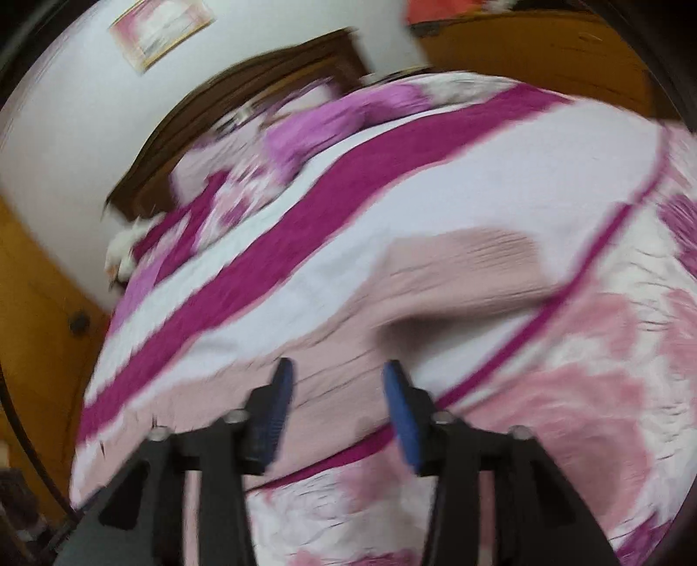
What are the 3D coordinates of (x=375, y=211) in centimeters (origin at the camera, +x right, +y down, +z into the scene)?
(4.1, -8.9, 26.6)

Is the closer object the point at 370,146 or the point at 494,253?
the point at 494,253

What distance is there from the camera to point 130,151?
1196mm

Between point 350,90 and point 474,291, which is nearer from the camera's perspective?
point 474,291

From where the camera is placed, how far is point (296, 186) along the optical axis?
49.0cm

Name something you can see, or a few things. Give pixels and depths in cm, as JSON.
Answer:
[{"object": "sleeve", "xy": [461, 265], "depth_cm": 17.6}]

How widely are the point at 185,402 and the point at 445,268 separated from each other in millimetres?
333

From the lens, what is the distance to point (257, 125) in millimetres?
1228

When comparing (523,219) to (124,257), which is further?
(124,257)

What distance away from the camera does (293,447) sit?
185 millimetres

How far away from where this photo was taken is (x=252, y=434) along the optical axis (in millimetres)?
71

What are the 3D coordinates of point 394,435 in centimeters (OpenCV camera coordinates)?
(3.8, 9.0, 15.5)

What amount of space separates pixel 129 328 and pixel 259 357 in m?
0.699

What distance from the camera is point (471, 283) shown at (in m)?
0.164

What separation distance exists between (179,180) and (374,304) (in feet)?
5.458

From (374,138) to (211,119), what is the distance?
4.880ft

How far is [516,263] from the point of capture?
153 mm

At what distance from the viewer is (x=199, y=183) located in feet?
4.381
